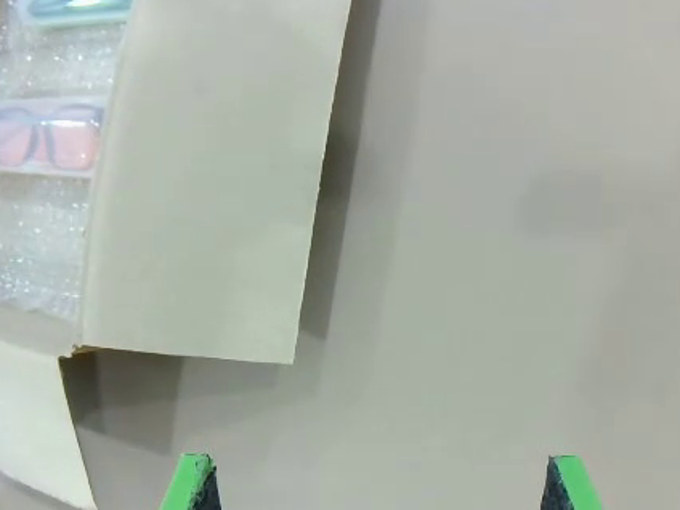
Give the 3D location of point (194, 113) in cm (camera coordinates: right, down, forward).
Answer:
(-7.8, -7.7, 30.4)

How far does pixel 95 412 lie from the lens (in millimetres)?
469

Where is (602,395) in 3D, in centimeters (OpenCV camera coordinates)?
(15.6, 8.1, 31.6)

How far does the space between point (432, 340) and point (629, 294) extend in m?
0.129

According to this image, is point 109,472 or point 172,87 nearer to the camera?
point 172,87

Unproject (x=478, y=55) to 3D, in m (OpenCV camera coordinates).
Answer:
(0.089, -0.134, 0.366)

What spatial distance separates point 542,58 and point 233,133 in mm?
198

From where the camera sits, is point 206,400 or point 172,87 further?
point 206,400

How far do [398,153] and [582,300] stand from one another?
0.155 meters

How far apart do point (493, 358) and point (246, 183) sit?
0.182 meters

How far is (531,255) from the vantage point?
0.343 meters

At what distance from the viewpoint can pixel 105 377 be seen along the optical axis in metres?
0.470

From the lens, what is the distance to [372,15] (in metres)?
0.404

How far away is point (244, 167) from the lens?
0.312 metres

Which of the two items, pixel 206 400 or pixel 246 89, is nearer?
pixel 246 89

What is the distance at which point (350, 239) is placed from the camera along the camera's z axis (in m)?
0.403

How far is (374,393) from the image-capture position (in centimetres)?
38.8

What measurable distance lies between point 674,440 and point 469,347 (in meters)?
0.141

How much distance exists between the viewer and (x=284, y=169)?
0.317 m

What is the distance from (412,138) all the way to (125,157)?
186 mm

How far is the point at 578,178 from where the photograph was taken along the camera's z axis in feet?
1.089
